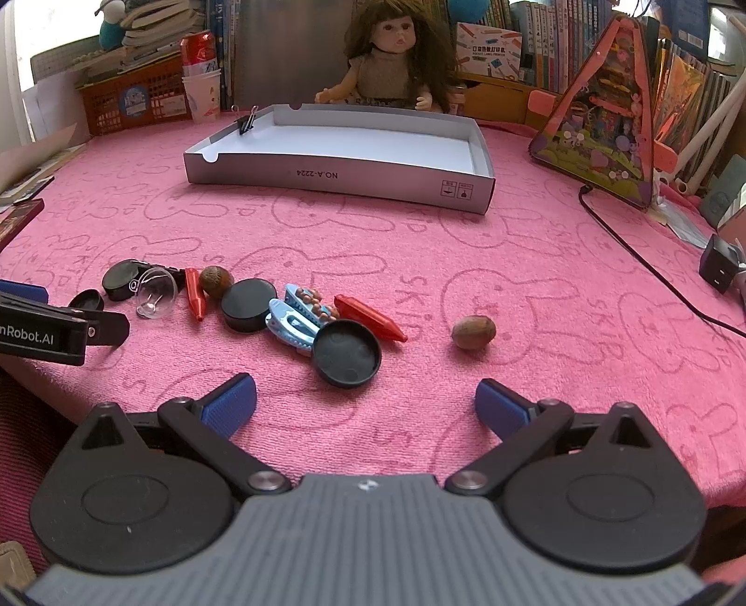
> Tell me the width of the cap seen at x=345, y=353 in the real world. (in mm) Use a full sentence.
The real-world width of the cap seen at x=345, y=353 is close to 35mm.
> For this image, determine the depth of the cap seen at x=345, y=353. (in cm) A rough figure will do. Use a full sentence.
Along the camera's viewing axis, the cap seen at x=345, y=353 is 17cm out.
